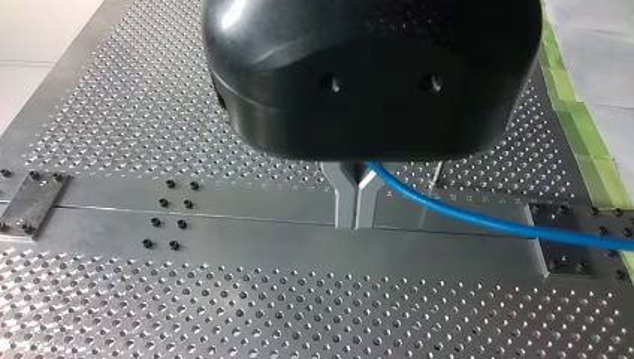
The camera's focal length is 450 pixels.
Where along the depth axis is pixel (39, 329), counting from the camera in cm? Pixel (39, 329) sits 44.8 centimetres from the camera.
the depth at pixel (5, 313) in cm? Looking through the camera, pixel (5, 313) is about 45.8 centimetres away.
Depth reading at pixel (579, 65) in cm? Seen from the camera, pixel (579, 65) lies at a depth of 77.4 centimetres.
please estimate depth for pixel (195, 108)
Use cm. Pixel (195, 108) is at a depth of 67.2 centimetres.
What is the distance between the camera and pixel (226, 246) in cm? Pixel (226, 246) appears at a camera distance of 51.7 centimetres.
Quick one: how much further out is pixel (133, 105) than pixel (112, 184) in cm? The range offset of pixel (133, 105) beyond pixel (112, 184) is 10.0 centimetres.
